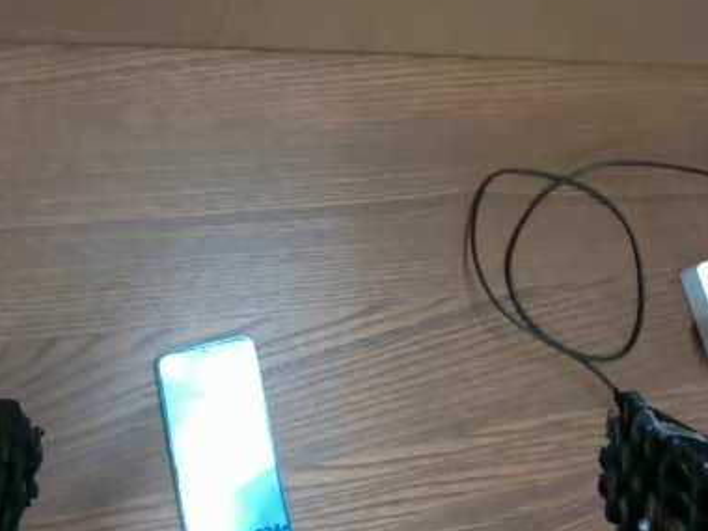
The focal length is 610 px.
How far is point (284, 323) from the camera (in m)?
0.506
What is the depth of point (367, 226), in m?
0.559
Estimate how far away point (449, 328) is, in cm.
55.2
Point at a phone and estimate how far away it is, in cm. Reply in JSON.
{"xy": [235, 515], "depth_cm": 44.0}
